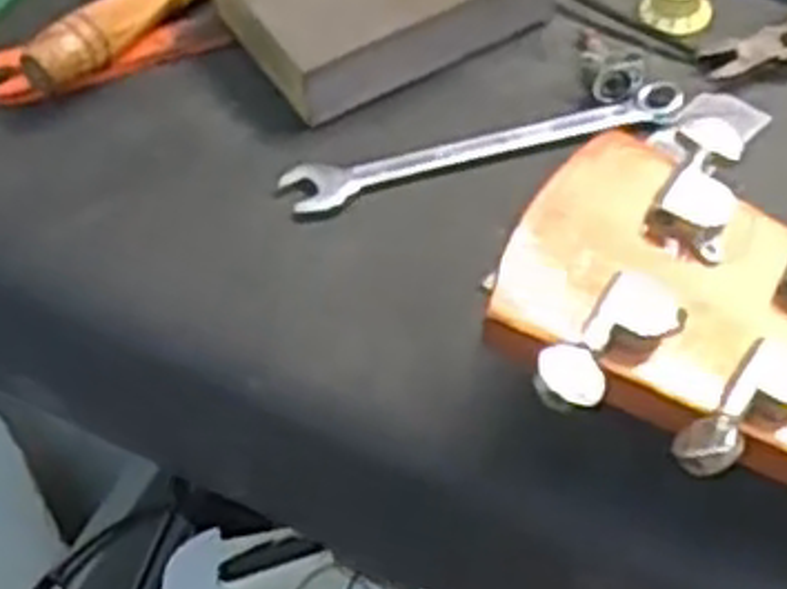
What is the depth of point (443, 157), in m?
0.440
